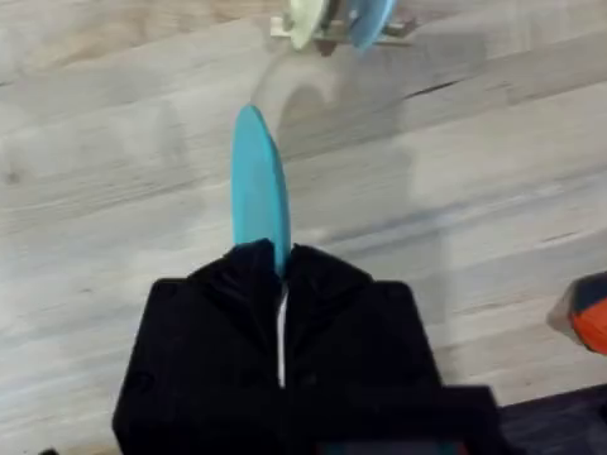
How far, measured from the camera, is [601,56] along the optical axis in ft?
1.441

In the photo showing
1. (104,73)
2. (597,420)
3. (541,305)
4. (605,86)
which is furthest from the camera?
(597,420)

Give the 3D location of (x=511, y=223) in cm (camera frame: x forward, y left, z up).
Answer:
(47.1, -20.5, 0.5)

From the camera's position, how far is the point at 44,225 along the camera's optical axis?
441 millimetres

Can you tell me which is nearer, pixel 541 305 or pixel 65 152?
pixel 65 152

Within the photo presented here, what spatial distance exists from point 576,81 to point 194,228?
1.265 ft

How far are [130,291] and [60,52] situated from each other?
0.775ft

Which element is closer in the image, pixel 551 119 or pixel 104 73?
pixel 104 73

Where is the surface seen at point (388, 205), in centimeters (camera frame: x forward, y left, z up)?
(45.9, -8.3, 2.2)

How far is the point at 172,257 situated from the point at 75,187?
11.5 centimetres

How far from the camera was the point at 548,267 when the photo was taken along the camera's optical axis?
1.587 feet

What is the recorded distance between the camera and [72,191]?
435 millimetres

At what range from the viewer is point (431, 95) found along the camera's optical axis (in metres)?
0.437

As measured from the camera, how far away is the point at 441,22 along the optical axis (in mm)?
423

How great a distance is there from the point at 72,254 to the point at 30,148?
0.109 meters

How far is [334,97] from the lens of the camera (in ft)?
1.416

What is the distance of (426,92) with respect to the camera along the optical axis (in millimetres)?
436
